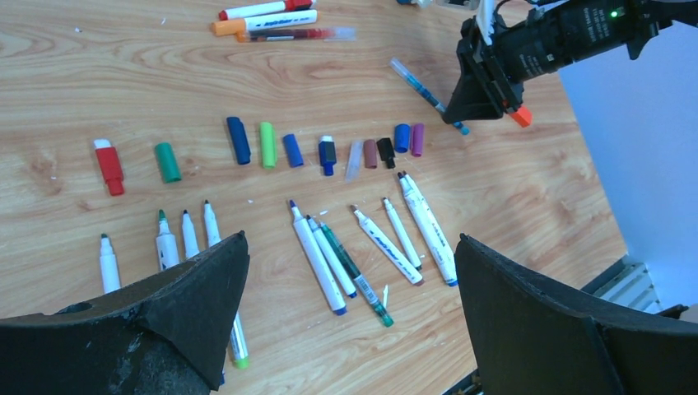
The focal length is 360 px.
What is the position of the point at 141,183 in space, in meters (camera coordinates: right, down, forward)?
(-0.162, -0.013, 0.267)

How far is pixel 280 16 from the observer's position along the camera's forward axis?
14.18 inches

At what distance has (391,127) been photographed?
41.5 centimetres

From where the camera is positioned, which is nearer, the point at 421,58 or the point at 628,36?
the point at 628,36

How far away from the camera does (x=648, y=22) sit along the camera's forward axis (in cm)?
28.1

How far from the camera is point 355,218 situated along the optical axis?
1.177ft

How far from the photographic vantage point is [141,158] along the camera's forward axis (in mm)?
272

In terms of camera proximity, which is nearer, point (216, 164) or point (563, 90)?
point (216, 164)

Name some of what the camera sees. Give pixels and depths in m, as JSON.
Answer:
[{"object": "uncapped pens", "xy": [316, 268], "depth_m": 0.318}, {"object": "loose caps", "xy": [267, 144], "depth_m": 0.318}]

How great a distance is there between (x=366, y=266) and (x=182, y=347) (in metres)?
0.27

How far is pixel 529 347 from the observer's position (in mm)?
88

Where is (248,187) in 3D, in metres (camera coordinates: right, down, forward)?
(-0.093, -0.012, 0.310)

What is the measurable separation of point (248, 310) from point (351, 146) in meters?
0.19

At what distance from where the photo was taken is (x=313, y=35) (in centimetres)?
38.1

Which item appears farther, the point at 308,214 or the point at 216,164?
the point at 308,214

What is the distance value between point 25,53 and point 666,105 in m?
0.85

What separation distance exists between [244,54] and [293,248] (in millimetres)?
191

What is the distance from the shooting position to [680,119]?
59.7 cm
